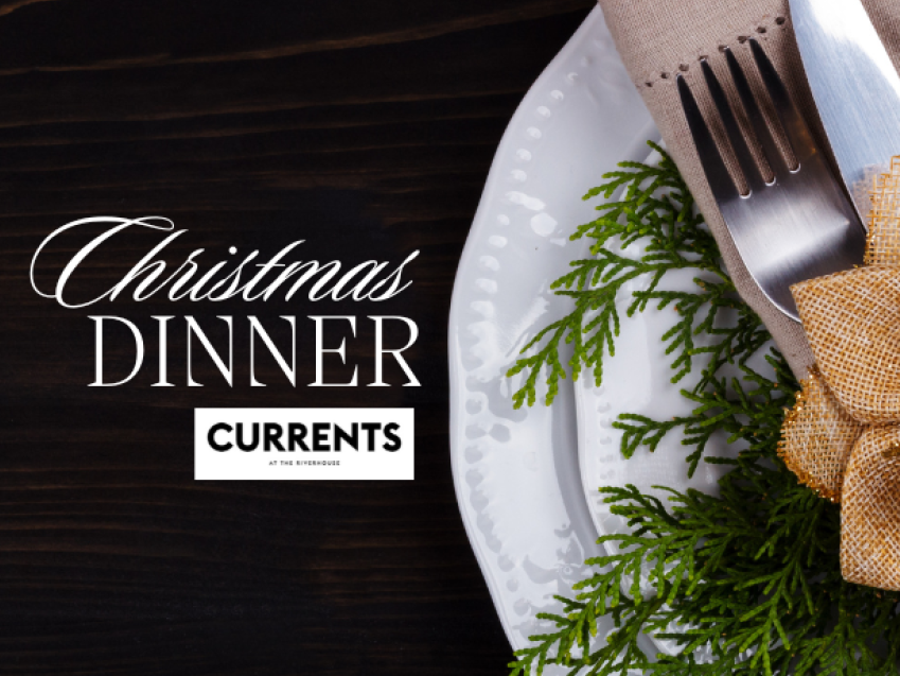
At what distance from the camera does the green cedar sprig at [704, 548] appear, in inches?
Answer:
about 11 inches
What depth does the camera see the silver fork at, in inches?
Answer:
about 10 inches
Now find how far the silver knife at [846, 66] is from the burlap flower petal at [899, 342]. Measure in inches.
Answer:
about 3 inches
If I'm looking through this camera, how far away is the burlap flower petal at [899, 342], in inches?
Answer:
about 9 inches
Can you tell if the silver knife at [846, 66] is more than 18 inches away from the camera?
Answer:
no
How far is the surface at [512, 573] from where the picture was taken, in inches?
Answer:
about 11 inches
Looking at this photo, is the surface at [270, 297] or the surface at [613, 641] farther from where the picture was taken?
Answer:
the surface at [270, 297]
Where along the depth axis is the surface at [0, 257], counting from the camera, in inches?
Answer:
about 13 inches
